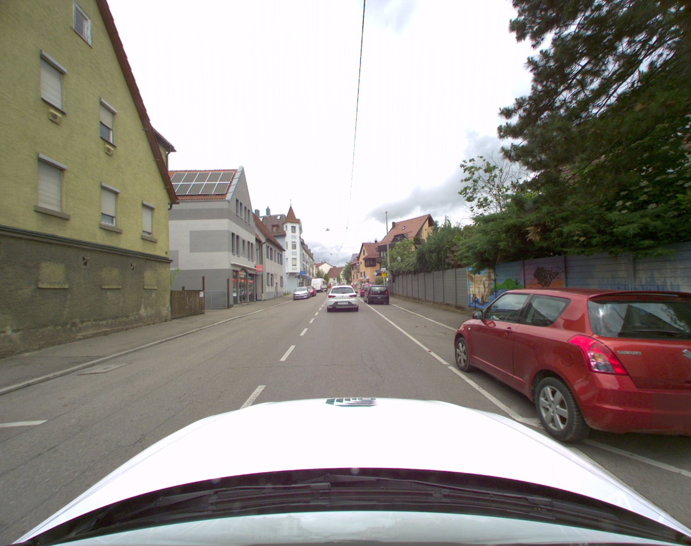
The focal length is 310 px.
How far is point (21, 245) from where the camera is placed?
25.8ft

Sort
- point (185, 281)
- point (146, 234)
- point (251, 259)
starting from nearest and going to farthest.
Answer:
point (146, 234), point (185, 281), point (251, 259)

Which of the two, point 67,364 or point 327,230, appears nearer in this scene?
point 67,364

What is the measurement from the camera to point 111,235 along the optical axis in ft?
36.2

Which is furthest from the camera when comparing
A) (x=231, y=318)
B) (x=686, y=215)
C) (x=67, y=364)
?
(x=231, y=318)

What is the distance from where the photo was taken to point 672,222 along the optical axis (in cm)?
519

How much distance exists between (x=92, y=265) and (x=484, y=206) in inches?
590

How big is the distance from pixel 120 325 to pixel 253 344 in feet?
21.7

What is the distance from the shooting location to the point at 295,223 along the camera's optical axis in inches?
2291

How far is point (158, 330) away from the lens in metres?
11.7

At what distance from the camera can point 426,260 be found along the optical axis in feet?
63.4

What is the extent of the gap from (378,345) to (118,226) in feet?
34.8

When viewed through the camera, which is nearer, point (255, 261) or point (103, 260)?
point (103, 260)

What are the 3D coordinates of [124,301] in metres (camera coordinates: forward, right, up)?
(11.53, -8.30, -1.08)

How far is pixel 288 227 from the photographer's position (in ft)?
188

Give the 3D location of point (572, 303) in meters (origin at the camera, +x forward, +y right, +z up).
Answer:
(3.18, 2.37, -0.32)

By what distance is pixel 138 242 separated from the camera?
12.5 meters

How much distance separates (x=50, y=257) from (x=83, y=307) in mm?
1811

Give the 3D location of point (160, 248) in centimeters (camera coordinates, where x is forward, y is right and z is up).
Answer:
(1405, -842, 110)

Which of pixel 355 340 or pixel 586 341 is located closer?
pixel 586 341

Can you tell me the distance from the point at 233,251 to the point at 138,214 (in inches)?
468

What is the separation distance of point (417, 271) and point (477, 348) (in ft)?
58.8

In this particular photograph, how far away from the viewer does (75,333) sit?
934cm
